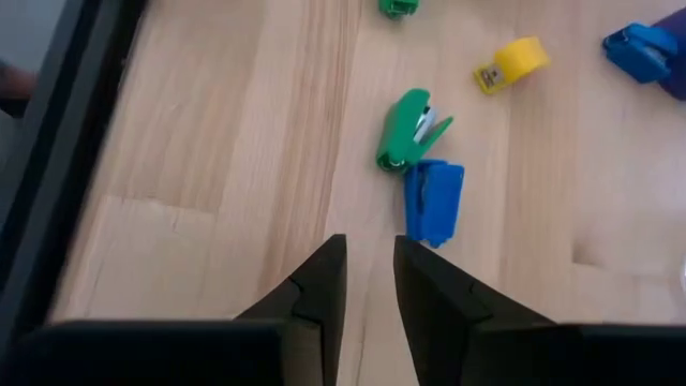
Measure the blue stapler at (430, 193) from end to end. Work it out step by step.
Actual span ≈ 3.6 cm
Edges: (423, 239), (437, 159)
Span in pixels = √((437 − 423)² + (239 − 159)²) = 81 px
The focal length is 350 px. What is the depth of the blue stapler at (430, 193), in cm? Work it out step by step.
Depth = focal length × actual span / span in pixels = 350 × 3.6 / 81 = 15.6 cm
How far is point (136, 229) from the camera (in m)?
0.140
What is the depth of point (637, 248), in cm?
20.4
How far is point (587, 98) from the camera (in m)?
0.211
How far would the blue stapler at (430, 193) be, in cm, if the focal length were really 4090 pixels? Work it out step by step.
Depth = focal length × actual span / span in pixels = 4090 × 3.6 / 81 = 181.8 cm
